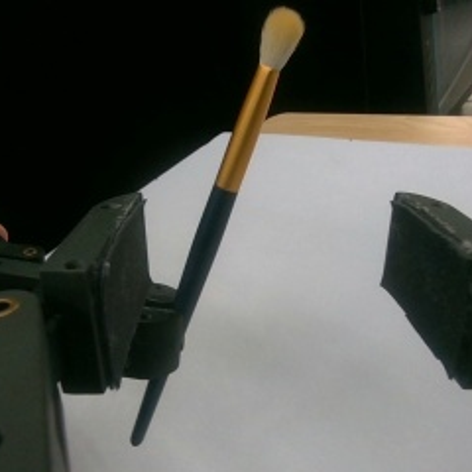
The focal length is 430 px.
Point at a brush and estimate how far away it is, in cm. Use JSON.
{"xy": [282, 30], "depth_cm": 10.5}
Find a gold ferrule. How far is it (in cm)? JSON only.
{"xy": [262, 87], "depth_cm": 11.7}
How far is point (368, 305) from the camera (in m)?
0.264
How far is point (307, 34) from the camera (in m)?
1.314
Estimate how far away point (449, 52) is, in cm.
155.4
